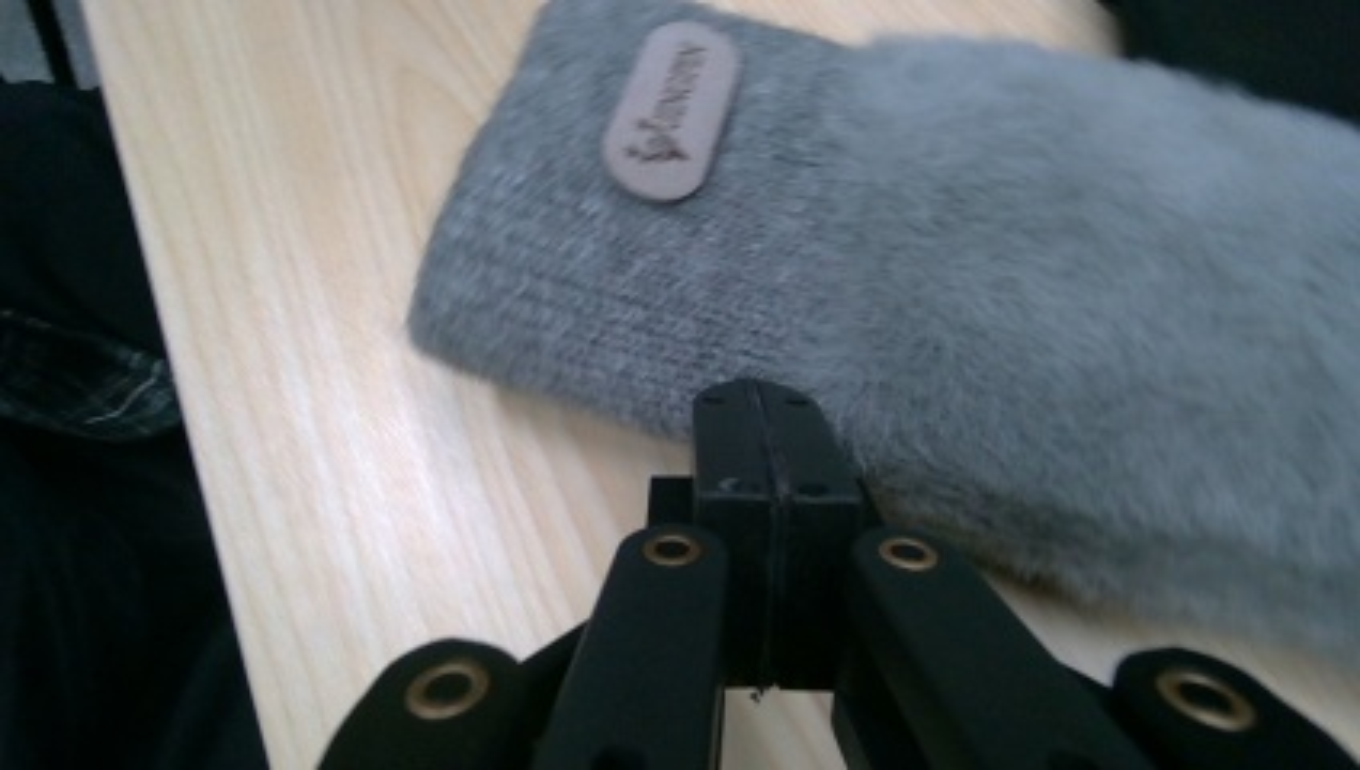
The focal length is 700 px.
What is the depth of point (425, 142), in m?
0.160
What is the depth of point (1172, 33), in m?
0.140
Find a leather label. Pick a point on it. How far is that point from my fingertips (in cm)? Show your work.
Where the fingertips would meet: at (734, 425), depth ≈ 11.2 cm
Leather label: at (671, 110), depth ≈ 12.6 cm
Ahead = object depth - fingertip depth = 12.6 - 11.2 = 1.4 cm
Right of the fingertips ≈ -1.0 cm
Down from the fingertips ≈ -5.6 cm
Straight-line distance = √(ahead² + right² + down²) = √(1.4² + (-1.0)² + (-5.6)²) = 5.9 cm
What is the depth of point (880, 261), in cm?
11.6
